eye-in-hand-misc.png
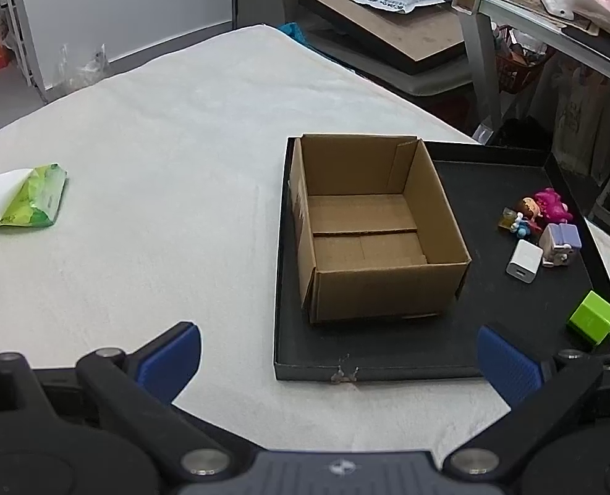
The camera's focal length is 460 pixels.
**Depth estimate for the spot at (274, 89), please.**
78 cm

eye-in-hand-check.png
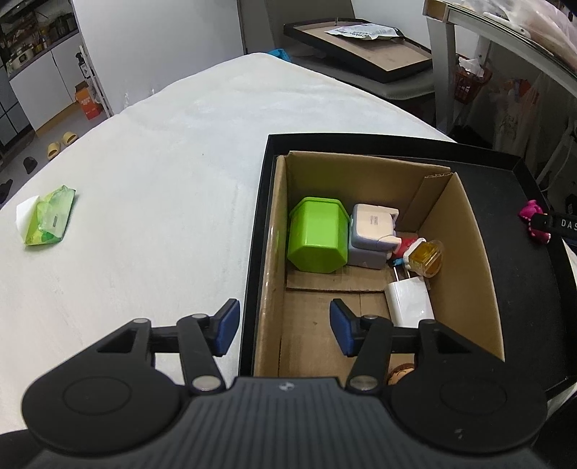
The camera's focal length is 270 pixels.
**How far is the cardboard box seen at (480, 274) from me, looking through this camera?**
15 cm

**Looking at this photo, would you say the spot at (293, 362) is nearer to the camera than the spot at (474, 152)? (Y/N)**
Y

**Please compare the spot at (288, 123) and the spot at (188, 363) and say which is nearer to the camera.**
the spot at (188, 363)

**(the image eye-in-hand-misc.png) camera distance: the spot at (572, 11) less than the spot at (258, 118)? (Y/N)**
Y

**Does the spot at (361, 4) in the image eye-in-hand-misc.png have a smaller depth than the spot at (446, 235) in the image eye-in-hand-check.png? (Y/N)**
N

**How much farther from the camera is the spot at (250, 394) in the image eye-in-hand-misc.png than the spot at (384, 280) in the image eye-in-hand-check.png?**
19 cm

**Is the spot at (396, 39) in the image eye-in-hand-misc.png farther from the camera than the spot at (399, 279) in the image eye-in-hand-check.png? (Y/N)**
Y

